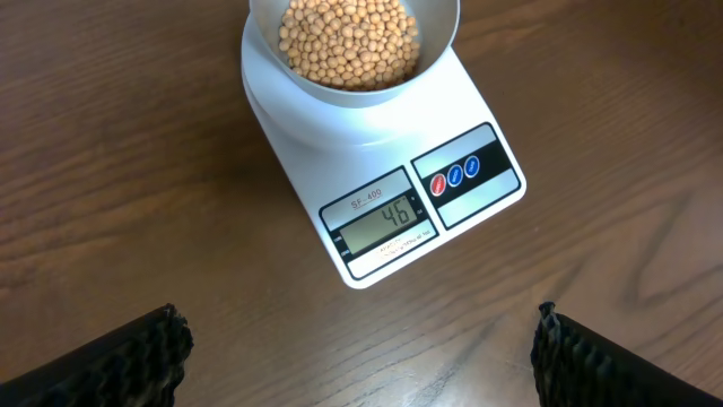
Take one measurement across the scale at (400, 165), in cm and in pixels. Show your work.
Physical size ≈ 15.0 cm
Edge pixels: (282, 164), (463, 69)
Size in the image = sqrt((463 - 282)^2 + (164 - 69)^2) = 204 px
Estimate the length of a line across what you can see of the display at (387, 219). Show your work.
Physical size ≈ 5.1 cm
Edge pixels: (346, 241), (411, 207)
Size in the image = sqrt((411 - 346)^2 + (241 - 207)^2) = 73 px
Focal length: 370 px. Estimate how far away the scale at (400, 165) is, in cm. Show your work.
Depth = focal length * physical size / size in the image = 370 * 15.0 / 204 = 27.2 cm
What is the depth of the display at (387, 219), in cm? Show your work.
Depth = focal length * physical size / size in the image = 370 * 5.1 / 73 = 25.8 cm
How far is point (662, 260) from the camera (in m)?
0.285
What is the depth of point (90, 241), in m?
0.251
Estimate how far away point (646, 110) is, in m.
0.307
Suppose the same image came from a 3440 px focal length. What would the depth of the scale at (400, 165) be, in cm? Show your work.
Depth = focal length * physical size / size in the image = 3440 * 15.0 / 204 = 252.9 cm
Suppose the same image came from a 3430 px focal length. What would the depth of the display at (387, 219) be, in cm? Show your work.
Depth = focal length * physical size / size in the image = 3430 * 5.1 / 73 = 239.6 cm
